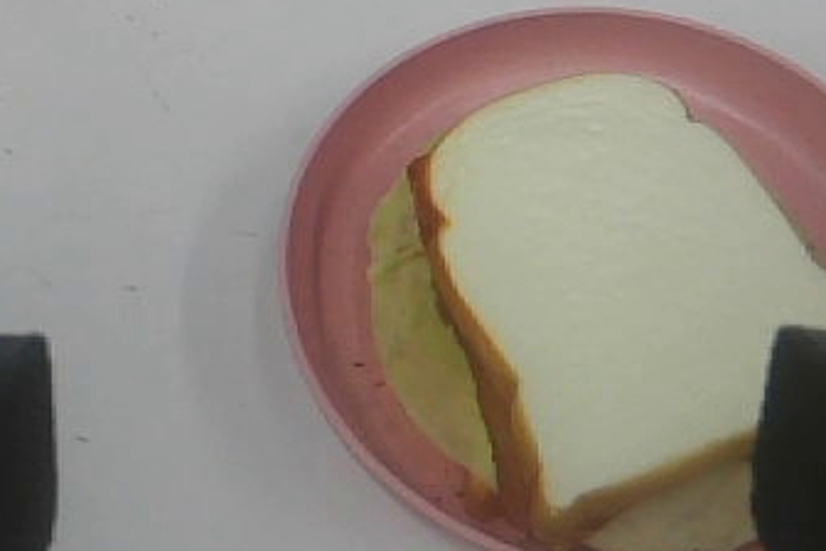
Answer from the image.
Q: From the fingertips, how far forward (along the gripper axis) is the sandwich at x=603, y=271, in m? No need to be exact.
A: 0.21 m
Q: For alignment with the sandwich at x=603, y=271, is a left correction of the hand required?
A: no
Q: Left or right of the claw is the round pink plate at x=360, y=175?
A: left
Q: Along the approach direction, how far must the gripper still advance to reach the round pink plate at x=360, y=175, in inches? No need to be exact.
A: 11 in
